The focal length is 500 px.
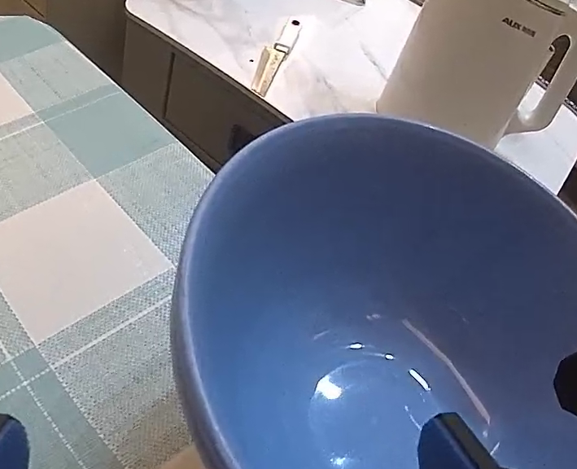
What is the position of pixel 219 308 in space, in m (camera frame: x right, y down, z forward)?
(-0.018, 0.020, 0.132)

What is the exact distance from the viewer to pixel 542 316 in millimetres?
185

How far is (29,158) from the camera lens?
0.26 m

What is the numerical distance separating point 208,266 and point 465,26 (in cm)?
41.6

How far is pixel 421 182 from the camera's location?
18.9 cm

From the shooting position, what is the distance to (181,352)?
0.10m

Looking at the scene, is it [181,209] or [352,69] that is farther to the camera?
[352,69]

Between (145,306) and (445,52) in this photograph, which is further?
(445,52)

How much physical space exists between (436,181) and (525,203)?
0.126 ft

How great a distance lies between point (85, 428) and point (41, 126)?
19.1cm

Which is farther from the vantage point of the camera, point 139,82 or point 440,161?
point 139,82

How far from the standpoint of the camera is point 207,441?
89 mm

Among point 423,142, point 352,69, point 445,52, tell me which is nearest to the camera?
point 423,142

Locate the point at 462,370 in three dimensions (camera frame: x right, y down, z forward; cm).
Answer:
(7.5, 5.6, 19.7)

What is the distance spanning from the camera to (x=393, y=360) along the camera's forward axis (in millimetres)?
196

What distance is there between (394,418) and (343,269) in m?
0.06

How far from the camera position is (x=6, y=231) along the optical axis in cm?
21.9

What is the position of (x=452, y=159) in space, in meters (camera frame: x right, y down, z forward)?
(0.064, -0.029, 0.186)

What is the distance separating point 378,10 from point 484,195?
74.9 centimetres

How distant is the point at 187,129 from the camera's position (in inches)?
24.66

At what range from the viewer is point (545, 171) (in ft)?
2.01

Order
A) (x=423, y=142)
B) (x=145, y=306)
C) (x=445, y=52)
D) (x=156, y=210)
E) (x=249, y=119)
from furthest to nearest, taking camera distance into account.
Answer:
1. (x=249, y=119)
2. (x=445, y=52)
3. (x=156, y=210)
4. (x=145, y=306)
5. (x=423, y=142)

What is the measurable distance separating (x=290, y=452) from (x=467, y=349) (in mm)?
91
